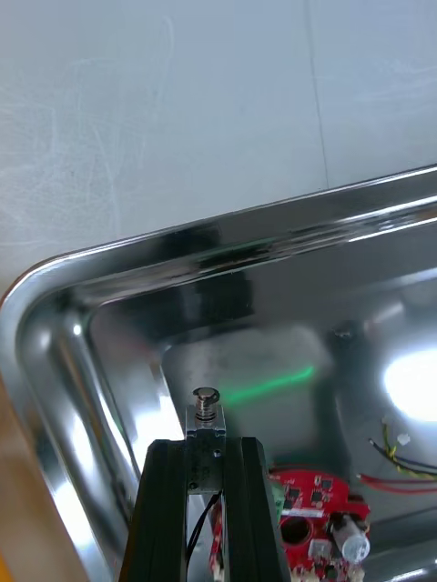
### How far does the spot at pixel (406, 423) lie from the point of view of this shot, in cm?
20 cm

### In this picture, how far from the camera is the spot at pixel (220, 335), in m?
0.17 m

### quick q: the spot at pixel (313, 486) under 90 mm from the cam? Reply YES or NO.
NO

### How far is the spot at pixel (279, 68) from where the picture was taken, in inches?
6 in

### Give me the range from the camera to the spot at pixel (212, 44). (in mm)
143 mm

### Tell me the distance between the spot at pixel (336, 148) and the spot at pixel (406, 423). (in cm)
15 cm

